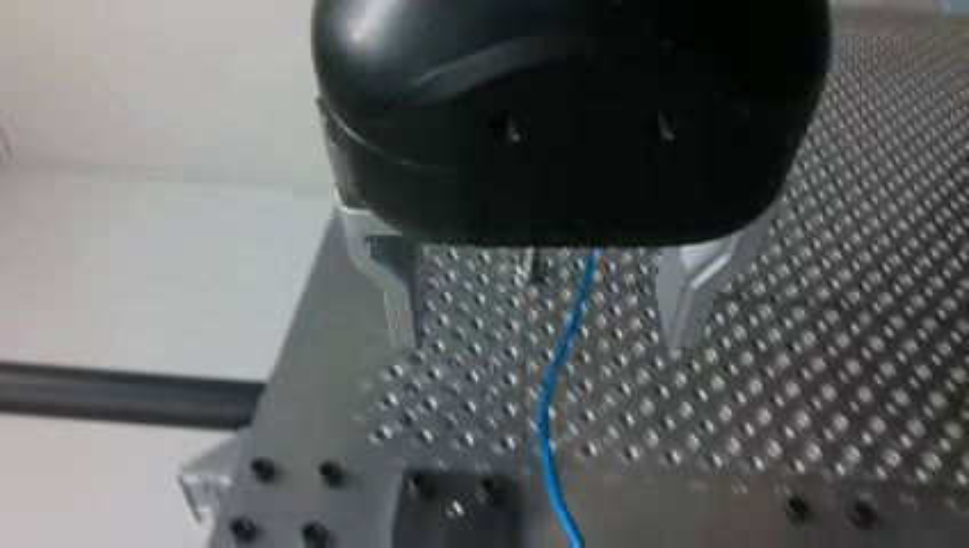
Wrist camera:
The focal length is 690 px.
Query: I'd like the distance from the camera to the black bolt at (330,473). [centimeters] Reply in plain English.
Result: I'd estimate 31.7 centimetres.
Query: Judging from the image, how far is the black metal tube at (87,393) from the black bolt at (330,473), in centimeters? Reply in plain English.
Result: Roughly 16.0 centimetres in a straight line.
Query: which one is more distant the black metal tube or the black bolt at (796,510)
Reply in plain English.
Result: The black metal tube sits farther back.
